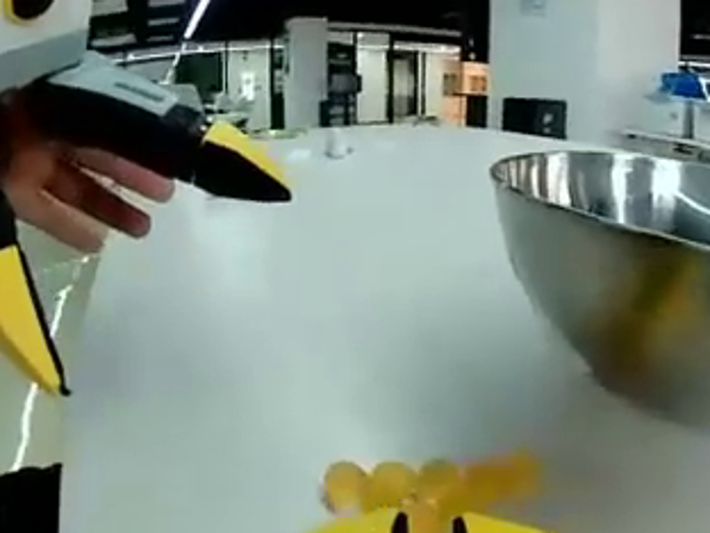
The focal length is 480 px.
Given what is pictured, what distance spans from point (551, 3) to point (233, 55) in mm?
4545

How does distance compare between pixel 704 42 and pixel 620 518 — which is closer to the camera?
pixel 620 518

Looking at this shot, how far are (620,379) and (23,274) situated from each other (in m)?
0.182

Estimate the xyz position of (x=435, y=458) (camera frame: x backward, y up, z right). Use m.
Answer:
(-0.155, -0.067, 0.027)

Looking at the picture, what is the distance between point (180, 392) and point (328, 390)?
0.223 feet

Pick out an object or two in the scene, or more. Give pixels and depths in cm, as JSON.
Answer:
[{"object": "stainless steel bowl", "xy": [706, 292], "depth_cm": 8.5}, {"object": "yellow QQ candy", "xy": [428, 484], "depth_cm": 14.3}]

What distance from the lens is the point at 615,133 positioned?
2478 millimetres

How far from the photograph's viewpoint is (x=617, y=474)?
5.32 inches

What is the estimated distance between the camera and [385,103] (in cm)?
569.1

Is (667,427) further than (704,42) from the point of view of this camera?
No

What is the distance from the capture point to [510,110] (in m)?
2.869

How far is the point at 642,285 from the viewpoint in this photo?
9.8cm

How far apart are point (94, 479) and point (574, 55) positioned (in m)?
3.037

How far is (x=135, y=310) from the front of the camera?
288mm

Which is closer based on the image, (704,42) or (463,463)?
(463,463)

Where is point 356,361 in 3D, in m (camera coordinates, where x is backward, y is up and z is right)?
(-0.223, -0.044, 0.000)

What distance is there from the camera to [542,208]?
0.122 metres

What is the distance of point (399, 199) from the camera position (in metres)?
0.555
